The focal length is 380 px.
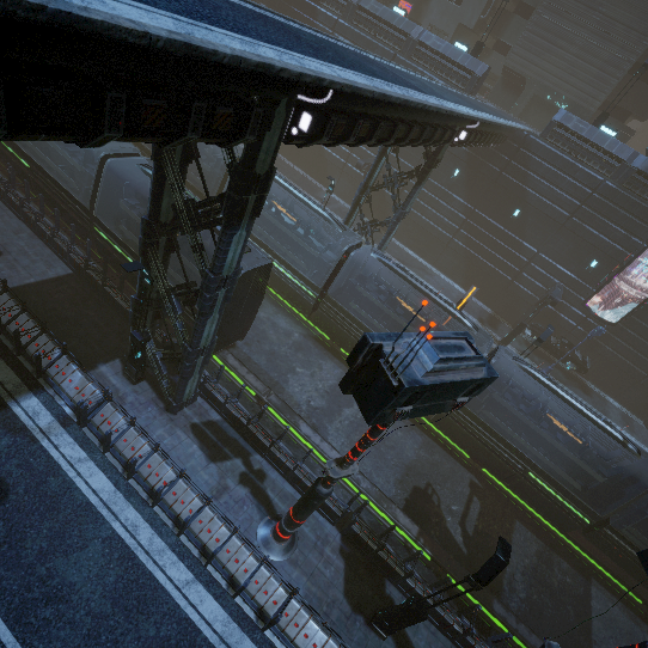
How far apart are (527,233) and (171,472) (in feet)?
97.8

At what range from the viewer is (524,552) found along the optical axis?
696 inches

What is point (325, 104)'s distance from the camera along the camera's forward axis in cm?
828

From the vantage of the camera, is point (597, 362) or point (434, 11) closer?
point (597, 362)

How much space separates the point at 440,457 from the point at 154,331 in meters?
15.2

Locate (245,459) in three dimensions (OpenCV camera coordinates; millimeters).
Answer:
(-2919, 5077, 14095)

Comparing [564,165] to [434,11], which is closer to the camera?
[564,165]

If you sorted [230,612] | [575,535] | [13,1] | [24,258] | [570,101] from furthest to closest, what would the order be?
[570,101] → [575,535] → [24,258] → [230,612] → [13,1]

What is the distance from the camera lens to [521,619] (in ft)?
50.0

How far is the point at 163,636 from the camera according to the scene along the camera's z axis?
31.7 ft

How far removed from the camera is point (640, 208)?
25872mm

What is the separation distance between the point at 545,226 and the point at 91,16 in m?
32.3

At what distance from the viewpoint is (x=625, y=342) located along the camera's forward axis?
1144 inches

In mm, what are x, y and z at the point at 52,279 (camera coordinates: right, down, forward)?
(-11621, -1890, 16334)

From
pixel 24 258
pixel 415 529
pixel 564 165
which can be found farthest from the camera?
pixel 564 165

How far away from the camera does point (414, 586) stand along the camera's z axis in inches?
494

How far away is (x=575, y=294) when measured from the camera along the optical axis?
29.5 m

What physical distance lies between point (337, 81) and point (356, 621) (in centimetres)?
1439

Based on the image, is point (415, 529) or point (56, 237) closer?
point (415, 529)

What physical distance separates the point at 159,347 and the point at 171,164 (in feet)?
27.0

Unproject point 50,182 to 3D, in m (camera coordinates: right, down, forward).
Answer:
(-12.94, -6.68, 18.25)

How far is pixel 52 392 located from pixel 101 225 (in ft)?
26.6

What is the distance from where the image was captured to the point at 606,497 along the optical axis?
1724cm
